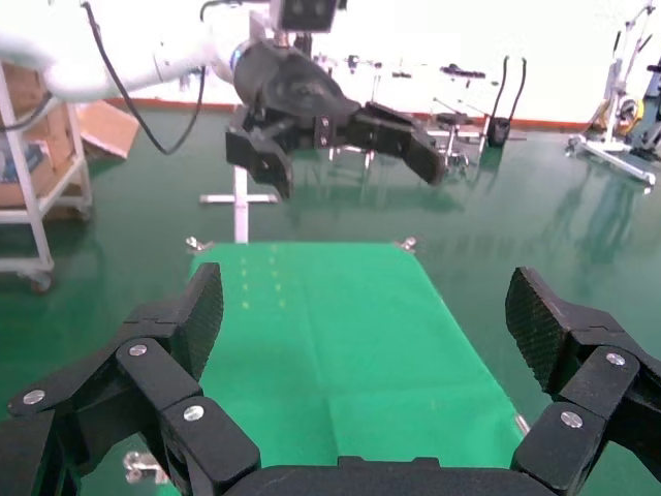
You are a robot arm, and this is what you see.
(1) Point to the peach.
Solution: can't see any peach
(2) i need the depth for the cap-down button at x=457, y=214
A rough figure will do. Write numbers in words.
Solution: not visible
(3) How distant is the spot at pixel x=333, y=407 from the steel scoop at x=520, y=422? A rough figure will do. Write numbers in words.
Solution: not found
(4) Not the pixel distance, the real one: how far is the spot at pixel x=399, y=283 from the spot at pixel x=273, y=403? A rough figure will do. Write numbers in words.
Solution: fifty-one centimetres
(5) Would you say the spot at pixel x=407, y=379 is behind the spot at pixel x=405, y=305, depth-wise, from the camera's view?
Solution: no
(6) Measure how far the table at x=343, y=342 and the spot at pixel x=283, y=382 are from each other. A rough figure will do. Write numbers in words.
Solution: seventeen centimetres
